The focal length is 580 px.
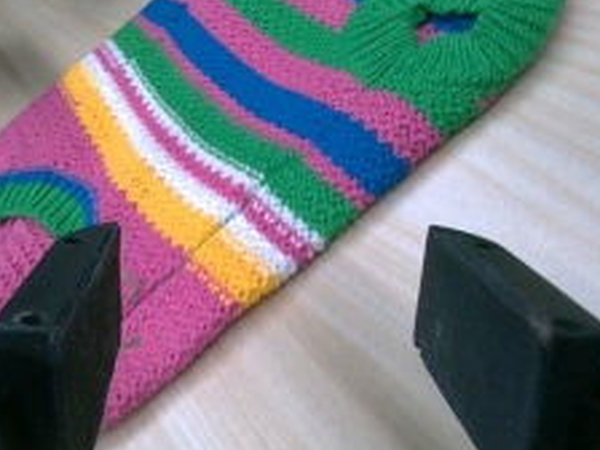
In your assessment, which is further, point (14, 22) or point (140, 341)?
point (14, 22)

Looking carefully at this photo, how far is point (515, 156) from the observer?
0.17 m

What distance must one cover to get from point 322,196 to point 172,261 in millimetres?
51

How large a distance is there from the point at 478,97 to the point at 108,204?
127 mm

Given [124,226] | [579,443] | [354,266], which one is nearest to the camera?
[579,443]

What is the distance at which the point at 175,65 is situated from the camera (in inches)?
9.25

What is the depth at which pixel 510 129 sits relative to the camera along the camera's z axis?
178 mm

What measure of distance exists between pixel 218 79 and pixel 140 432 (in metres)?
0.13

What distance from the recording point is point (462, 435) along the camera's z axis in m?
0.14

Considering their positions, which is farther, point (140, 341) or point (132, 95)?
point (132, 95)

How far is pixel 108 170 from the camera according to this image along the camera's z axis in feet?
0.71

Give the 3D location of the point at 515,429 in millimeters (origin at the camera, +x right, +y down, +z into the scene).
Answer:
(26, 25, 77)

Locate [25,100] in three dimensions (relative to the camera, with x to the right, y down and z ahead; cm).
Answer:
(-14.0, -6.4, 27.9)

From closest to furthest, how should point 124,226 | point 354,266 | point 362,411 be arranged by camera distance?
point 362,411 → point 354,266 → point 124,226

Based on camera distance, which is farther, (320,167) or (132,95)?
(132,95)

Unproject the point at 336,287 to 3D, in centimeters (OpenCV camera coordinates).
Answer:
(1.0, 1.8, 17.1)

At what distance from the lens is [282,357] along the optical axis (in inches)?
6.51

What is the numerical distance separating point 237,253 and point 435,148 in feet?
0.22

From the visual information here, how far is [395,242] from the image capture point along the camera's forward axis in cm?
17.2

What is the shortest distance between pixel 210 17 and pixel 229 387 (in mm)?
149

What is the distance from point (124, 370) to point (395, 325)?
80 mm

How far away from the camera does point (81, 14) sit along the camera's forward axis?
301 mm

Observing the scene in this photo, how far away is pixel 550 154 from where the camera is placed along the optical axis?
0.557ft
